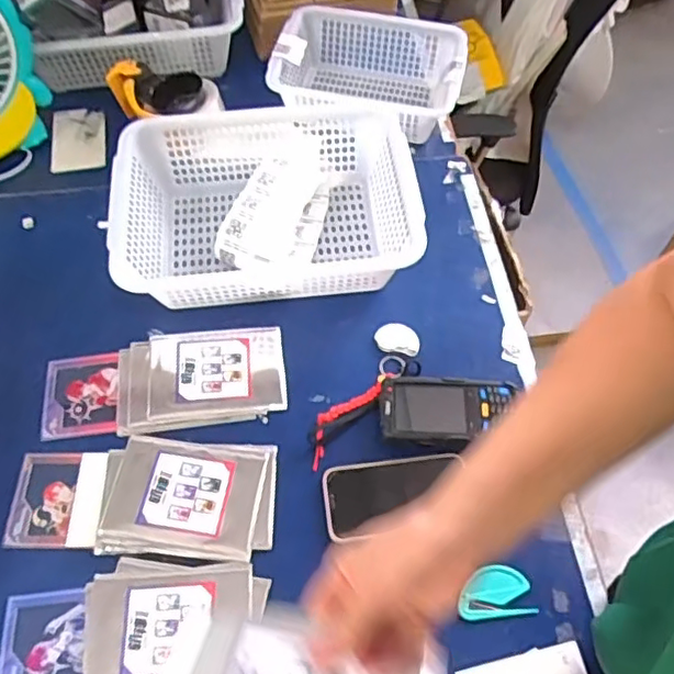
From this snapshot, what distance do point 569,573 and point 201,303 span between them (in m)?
0.504

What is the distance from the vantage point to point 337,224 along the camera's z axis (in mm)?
867

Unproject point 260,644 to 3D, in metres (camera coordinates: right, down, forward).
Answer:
(-0.048, 0.195, 0.407)

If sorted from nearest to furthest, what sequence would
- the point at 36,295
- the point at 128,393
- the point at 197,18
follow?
the point at 128,393 → the point at 36,295 → the point at 197,18

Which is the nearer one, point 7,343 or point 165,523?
point 165,523

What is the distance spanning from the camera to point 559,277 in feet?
6.135

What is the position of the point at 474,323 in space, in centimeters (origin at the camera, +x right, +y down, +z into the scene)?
(17.0, -1.7, 79.3)

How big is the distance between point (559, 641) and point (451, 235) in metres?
0.501

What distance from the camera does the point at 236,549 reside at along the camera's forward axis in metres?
0.646

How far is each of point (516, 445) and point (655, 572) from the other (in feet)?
0.538

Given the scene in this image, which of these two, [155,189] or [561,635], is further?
[155,189]

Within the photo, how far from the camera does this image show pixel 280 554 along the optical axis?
25.70 inches

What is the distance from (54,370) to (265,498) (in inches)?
11.79

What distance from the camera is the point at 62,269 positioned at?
83.9cm

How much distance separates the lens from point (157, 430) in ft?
2.327

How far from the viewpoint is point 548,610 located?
622 mm

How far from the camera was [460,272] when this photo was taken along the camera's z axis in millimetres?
833

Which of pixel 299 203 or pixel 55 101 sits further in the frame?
pixel 55 101

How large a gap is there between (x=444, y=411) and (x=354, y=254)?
0.260 m

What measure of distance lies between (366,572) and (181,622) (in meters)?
0.290

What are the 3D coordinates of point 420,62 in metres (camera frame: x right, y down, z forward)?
(0.133, -0.436, 1.017)

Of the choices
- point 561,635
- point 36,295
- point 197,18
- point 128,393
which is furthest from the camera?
point 197,18

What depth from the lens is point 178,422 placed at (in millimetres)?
714
